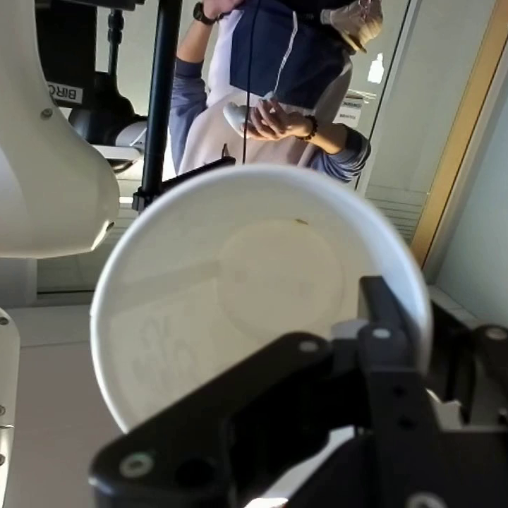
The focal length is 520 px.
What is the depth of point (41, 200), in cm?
43.1
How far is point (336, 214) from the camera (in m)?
0.169
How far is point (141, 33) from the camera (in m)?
2.049
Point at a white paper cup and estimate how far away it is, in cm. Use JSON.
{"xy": [243, 258], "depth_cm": 19.6}
